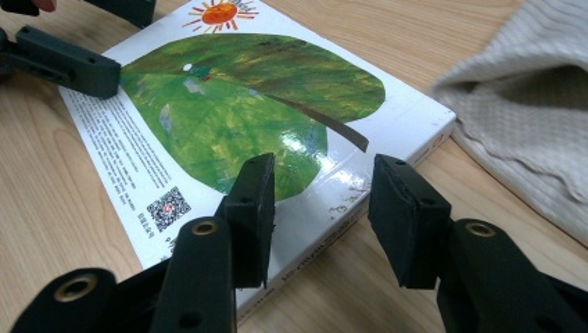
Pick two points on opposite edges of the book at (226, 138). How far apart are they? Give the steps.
Physical span ≈ 12.7 cm
Endpoints: (125, 226), (336, 44)
Span in pixels = sqrt((336 - 125)^2 + (226 - 44)^2) = 279 px
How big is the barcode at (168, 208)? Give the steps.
Physical span ≈ 1.3 cm
Endpoints: (154, 219), (183, 197)
Span in pixels = sqrt((183 - 154)^2 + (219 - 197)^2) = 36 px
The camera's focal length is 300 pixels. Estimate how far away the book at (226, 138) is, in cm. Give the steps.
Depth = focal length * physical span / span in pixels = 300 * 12.7 / 279 = 13.7 cm
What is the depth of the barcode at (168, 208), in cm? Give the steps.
Depth = focal length * physical span / span in pixels = 300 * 1.3 / 36 = 10.8 cm
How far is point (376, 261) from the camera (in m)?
0.11
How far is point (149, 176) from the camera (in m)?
0.12
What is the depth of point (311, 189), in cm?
9.9
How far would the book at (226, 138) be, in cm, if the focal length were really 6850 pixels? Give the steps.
Depth = focal length * physical span / span in pixels = 6850 * 12.7 / 279 = 311.8 cm
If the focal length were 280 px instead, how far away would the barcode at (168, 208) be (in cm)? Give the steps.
Depth = focal length * physical span / span in pixels = 280 * 1.3 / 36 = 10.1 cm
